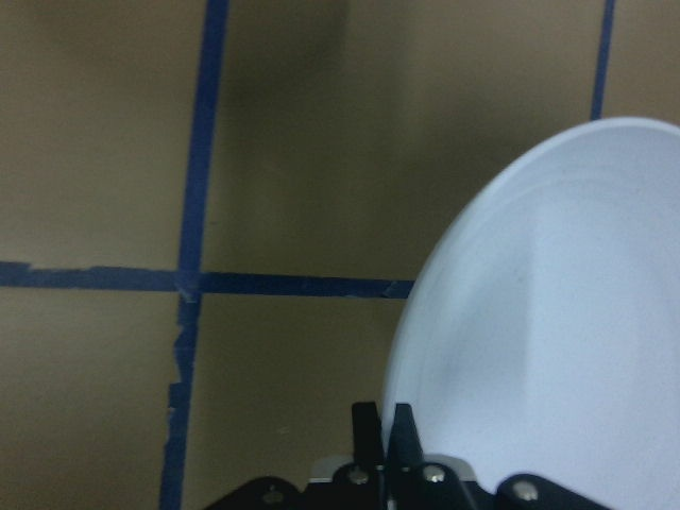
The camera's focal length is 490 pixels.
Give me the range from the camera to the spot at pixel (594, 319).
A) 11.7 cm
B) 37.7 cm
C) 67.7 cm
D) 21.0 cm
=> D
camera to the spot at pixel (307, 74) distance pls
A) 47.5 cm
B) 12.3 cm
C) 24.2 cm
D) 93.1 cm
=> C
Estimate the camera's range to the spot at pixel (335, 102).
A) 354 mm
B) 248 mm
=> B
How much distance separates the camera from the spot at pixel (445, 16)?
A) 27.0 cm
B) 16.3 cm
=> A
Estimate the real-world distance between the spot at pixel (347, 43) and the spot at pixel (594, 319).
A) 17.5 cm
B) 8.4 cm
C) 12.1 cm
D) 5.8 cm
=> A
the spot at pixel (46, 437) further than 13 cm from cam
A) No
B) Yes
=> B
